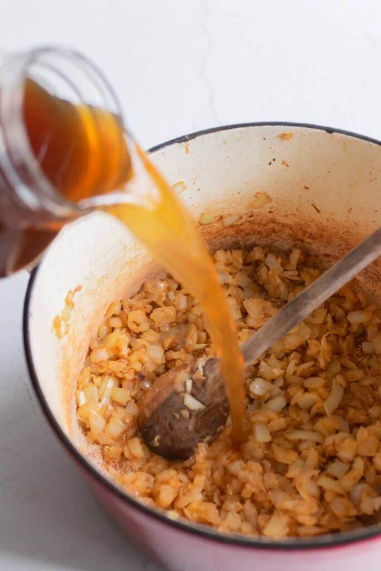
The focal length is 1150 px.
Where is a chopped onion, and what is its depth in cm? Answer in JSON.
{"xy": [333, 397], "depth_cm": 60.3}
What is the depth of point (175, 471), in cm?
57.5
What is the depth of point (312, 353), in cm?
61.9
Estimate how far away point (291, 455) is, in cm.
57.6
